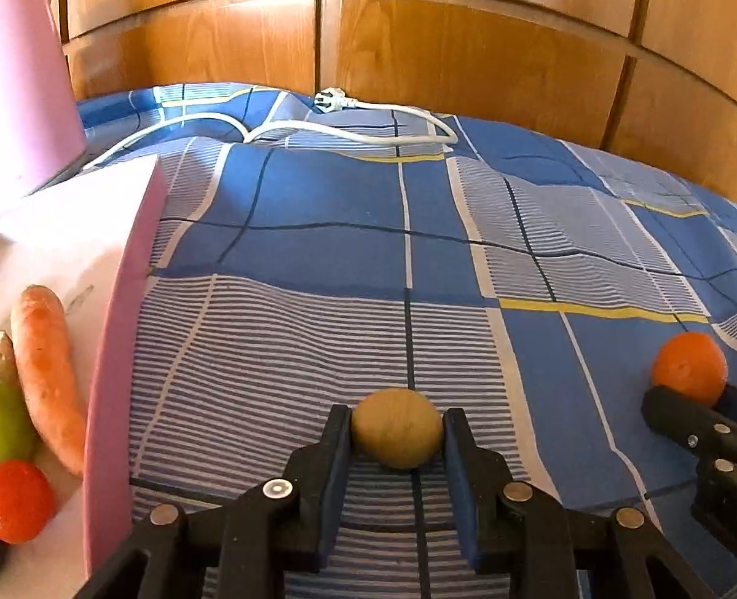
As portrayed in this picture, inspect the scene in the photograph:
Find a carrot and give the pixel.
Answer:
[45, 364]

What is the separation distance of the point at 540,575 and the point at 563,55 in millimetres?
498

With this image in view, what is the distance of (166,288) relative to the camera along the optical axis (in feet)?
0.55

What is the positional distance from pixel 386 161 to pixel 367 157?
0.01 meters

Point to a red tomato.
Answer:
(16, 501)

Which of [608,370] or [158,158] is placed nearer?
[608,370]

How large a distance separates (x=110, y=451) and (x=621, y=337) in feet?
0.71

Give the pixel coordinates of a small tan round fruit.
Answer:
[397, 427]

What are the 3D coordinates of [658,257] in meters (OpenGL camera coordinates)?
(0.214, 0.034, -0.219)

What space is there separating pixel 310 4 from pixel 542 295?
391 millimetres

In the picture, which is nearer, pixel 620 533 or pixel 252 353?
pixel 620 533

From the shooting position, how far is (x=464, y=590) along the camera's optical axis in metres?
0.08

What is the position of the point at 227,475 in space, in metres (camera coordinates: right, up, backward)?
(-0.045, -0.054, -0.102)

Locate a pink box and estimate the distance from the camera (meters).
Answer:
(122, 334), 0.122 meters

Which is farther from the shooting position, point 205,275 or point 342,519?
point 205,275

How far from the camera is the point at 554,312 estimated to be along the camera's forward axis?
0.557ft

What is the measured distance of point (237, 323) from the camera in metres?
0.15

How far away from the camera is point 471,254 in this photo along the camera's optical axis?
7.87 inches

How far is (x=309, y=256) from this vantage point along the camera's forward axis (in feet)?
0.62

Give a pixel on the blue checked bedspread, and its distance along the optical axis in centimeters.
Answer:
[337, 211], 22.1 centimeters

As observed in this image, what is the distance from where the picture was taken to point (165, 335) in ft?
0.47

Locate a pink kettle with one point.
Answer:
(11, 94)

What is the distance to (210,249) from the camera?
0.19 m
